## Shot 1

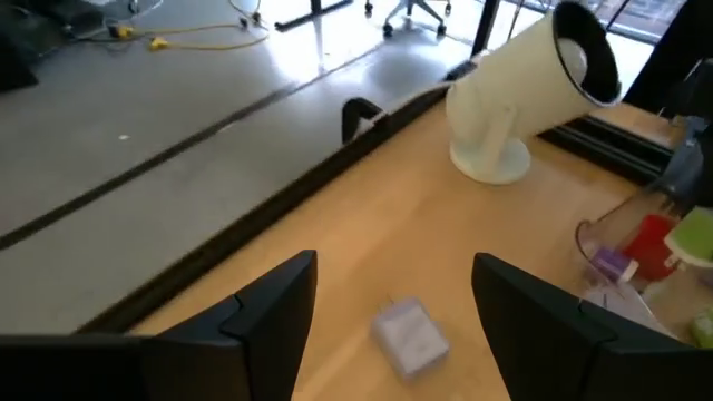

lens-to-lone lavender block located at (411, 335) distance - 0.29 m
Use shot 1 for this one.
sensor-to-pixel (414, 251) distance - 0.38 m
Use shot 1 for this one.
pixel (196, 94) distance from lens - 2.01 m
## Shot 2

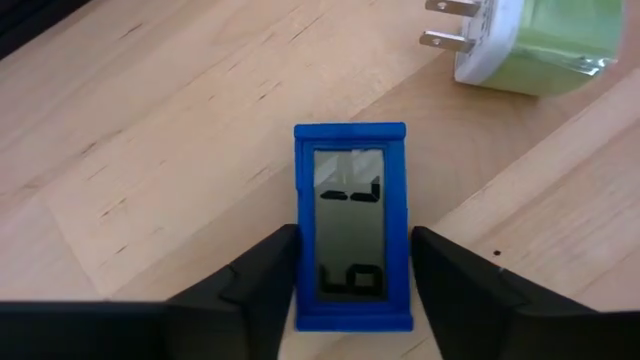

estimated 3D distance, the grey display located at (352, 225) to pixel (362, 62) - 0.05 m
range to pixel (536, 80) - 0.10 m
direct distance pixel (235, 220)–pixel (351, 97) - 0.06 m
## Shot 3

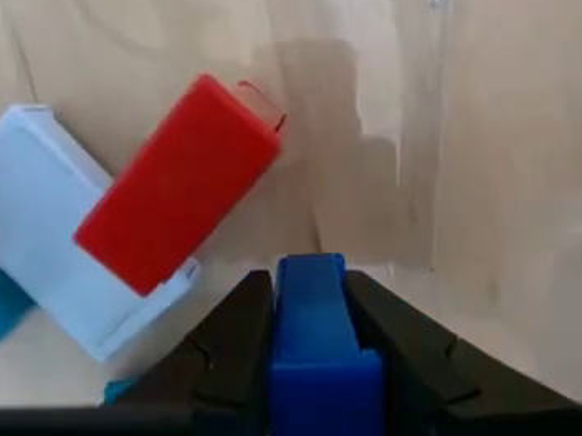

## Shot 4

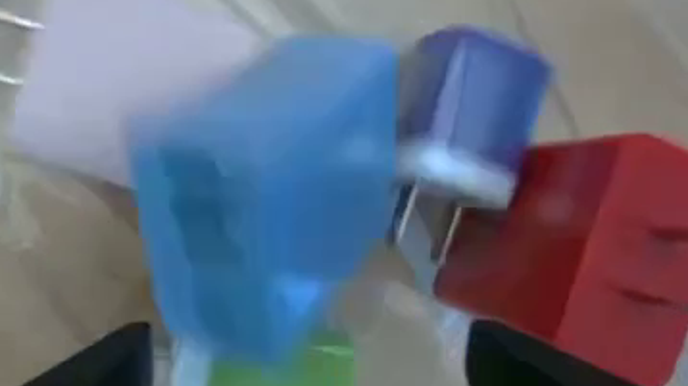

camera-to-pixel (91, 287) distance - 0.15 m
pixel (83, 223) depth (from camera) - 0.15 m
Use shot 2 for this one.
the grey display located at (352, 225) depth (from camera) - 0.09 m
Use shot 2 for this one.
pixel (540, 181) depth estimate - 0.10 m
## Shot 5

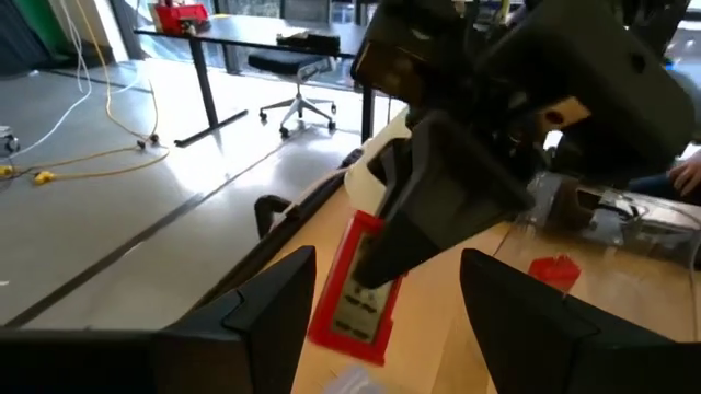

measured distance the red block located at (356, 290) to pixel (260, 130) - 2.82 m
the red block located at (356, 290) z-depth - 0.16 m
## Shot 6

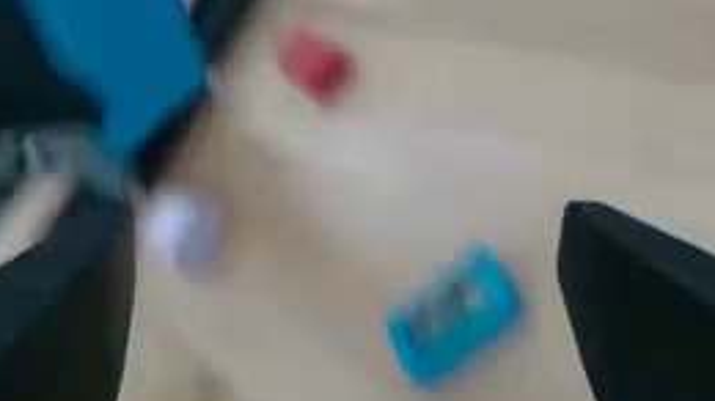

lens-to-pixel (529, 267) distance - 0.43 m
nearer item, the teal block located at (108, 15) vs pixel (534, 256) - the teal block located at (108, 15)
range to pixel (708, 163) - 0.40 m
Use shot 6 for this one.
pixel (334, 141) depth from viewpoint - 0.56 m
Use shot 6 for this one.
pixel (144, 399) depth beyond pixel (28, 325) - 0.50 m
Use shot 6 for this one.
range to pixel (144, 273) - 0.63 m
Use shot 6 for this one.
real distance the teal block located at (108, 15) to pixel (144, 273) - 0.44 m
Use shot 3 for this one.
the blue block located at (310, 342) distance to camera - 0.08 m
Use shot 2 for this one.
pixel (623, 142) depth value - 0.10 m
